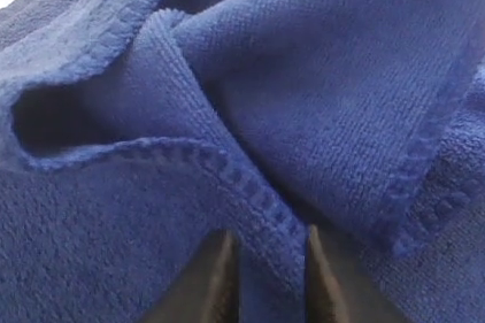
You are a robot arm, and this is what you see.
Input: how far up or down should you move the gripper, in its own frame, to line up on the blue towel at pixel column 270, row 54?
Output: 3.8 centimetres up.
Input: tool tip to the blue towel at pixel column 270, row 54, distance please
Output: Roughly 5.2 centimetres.
